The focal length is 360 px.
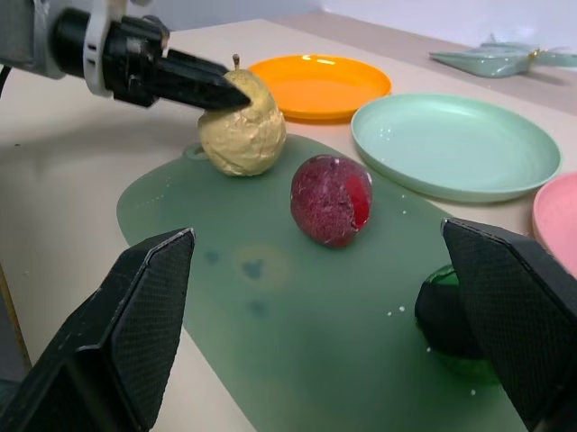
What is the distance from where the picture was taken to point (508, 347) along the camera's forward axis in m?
0.073

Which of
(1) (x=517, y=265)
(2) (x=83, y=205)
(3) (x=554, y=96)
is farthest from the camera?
(3) (x=554, y=96)

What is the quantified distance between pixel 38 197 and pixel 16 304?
0.115 m

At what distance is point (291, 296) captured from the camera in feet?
0.734

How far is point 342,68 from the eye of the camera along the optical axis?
20.54 inches

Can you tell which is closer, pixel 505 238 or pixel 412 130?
pixel 505 238

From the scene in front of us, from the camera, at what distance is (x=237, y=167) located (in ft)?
0.983

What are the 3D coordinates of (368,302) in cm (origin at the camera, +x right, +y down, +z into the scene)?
(5.2, 5.4, 22.0)

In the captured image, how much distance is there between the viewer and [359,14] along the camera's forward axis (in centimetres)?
79.7

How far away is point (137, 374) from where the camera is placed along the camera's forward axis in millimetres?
64

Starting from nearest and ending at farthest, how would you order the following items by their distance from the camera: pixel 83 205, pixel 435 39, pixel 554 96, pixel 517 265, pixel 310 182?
pixel 517 265
pixel 310 182
pixel 83 205
pixel 554 96
pixel 435 39

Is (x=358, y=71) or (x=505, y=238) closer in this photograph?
(x=505, y=238)

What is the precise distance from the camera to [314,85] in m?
0.496

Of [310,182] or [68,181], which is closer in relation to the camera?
[310,182]

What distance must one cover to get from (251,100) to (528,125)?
28.0 cm

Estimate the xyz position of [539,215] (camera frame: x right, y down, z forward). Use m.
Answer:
(0.190, 0.000, 0.262)

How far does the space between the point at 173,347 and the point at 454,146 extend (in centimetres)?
35.8

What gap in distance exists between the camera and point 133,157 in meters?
0.349

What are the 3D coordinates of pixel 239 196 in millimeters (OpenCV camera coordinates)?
(-38, -16, 303)

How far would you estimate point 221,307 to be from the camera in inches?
8.58

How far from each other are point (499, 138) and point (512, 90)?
193 millimetres

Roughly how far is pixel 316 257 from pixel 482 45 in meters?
0.543

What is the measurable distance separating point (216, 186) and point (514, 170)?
0.265 m
